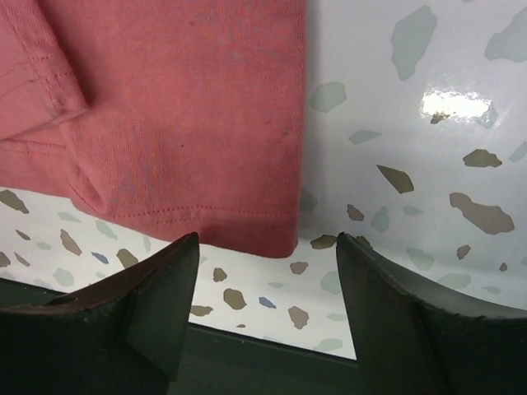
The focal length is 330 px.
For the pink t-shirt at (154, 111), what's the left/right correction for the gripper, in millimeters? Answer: left: 45
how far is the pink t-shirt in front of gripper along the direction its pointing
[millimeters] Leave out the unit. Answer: 30
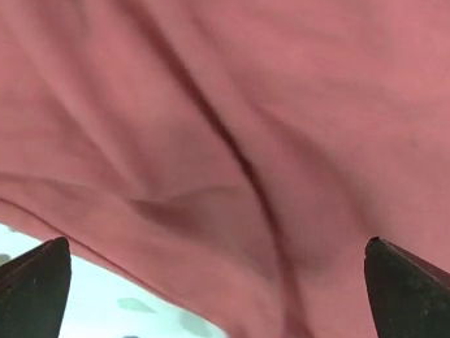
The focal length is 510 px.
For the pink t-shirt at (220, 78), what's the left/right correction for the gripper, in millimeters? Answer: right: 1
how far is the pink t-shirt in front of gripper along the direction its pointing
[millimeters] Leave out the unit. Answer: 47
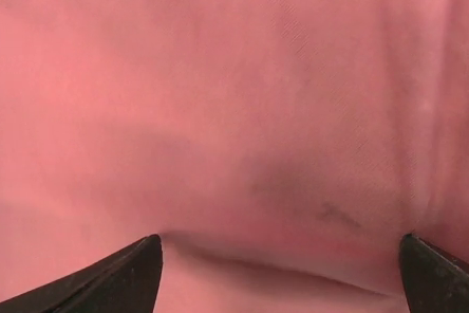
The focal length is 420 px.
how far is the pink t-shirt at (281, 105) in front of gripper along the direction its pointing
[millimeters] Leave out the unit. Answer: 32
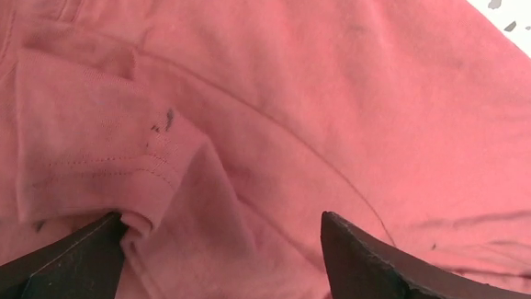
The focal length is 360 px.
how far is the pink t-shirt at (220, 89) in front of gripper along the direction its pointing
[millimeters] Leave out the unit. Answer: 51
